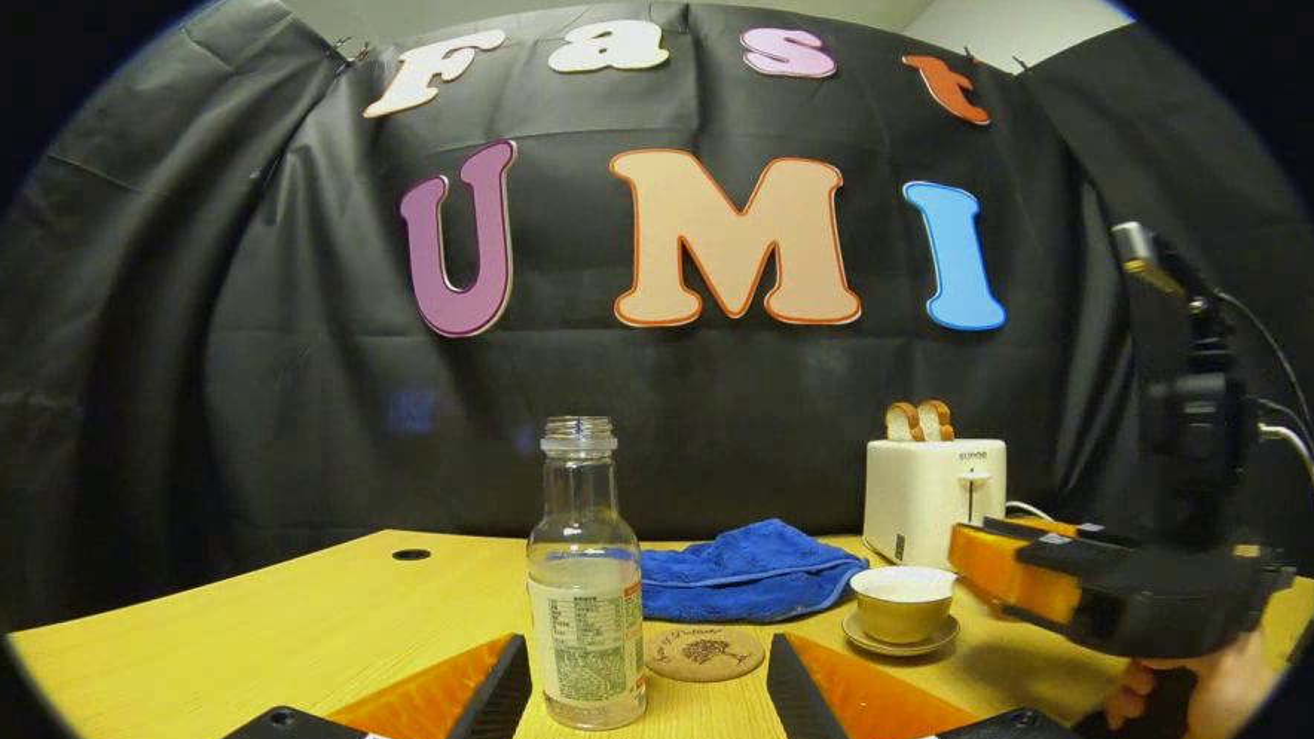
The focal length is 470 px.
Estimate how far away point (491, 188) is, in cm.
66.9
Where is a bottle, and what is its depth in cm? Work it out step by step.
Pixel: (584, 549)
Edges: (528, 575), (639, 571)
Size in the image = √((639 - 528)² + (575 - 571)²) = 111 px
Actual size ≈ 6.1 cm
Depth = focal length × actual size / size in the image = 470 × 6.1 / 111 = 25.8 cm
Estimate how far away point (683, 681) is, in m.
0.310
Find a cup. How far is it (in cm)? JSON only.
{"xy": [908, 623], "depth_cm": 29.7}
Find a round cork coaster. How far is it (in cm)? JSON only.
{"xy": [696, 653], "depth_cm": 34.8}
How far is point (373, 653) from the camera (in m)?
0.317
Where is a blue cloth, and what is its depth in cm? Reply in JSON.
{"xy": [763, 574], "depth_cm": 45.4}
